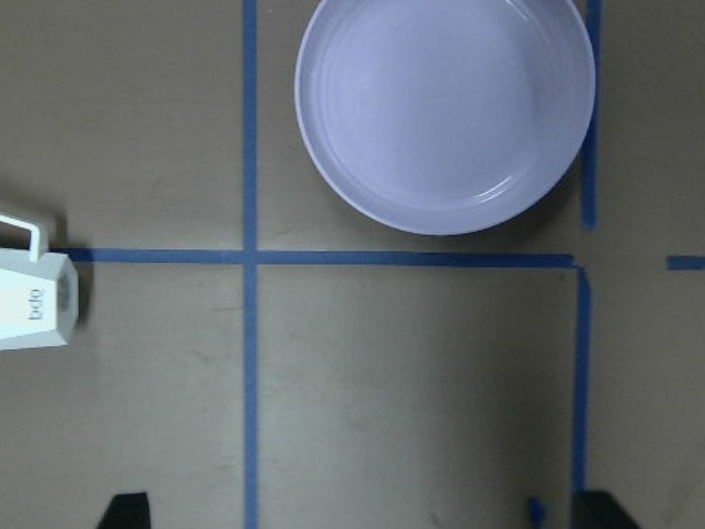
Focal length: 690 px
Operator: In this picture, how far from the camera is the surface at 66,225?
Robot: 50.1 centimeters
Operator: How far off is the surface at 423,520 from whoever took this picture?
Robot: 52.0 centimeters
Operator: If I drew a straight line from the surface at 423,520 to the surface at 66,225, how long would it be?
Robot: 34.6 centimeters
Operator: Can you tell how far the surface at 256,193 is from the camera?
Robot: 49.7 centimeters
Operator: distance the surface at 126,318 and the surface at 253,351
Robot: 9.8 centimeters
Operator: Along the viewing direction, how far away is the surface at 126,318?
Robot: 50.8 centimeters
Operator: In this picture, how far from the camera is the surface at 253,351?
Robot: 50.9 centimeters
